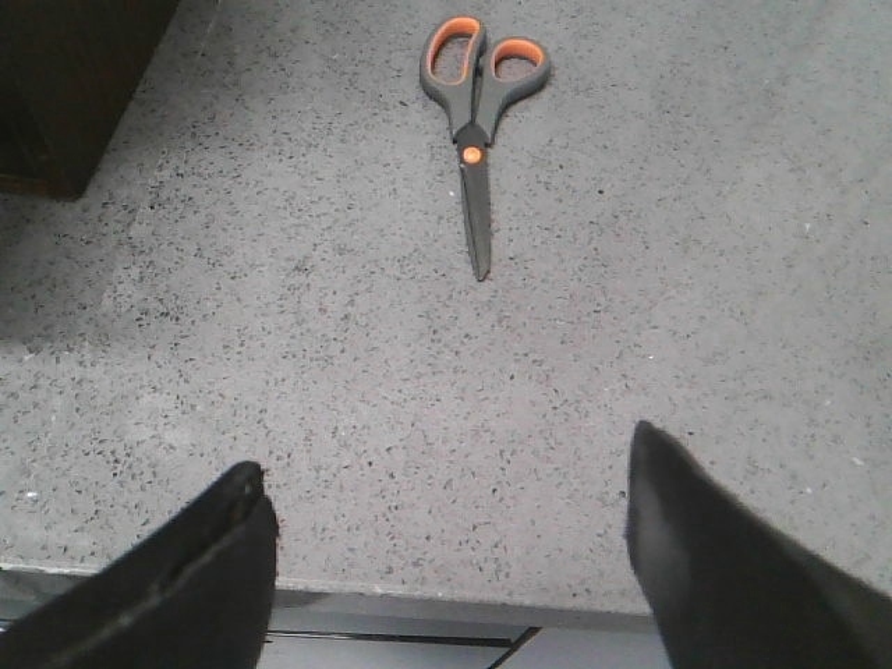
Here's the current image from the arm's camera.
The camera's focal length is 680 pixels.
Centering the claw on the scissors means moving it 1.5 cm right and 4.9 cm up.
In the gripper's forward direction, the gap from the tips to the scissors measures 32.4 cm.
